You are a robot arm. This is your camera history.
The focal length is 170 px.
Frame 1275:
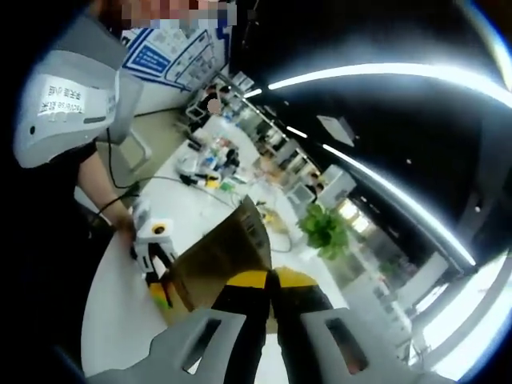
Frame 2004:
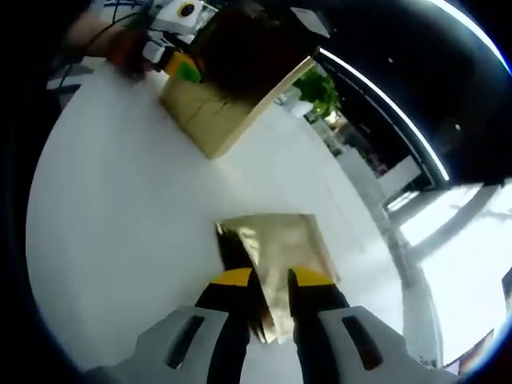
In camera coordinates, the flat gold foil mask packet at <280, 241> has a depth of 172 mm.
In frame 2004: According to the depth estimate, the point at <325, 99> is 754 mm from the camera.
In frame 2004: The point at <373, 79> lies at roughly 2828 mm from the camera.
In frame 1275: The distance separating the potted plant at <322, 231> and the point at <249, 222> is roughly 810 mm.
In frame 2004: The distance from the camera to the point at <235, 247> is 141 mm.
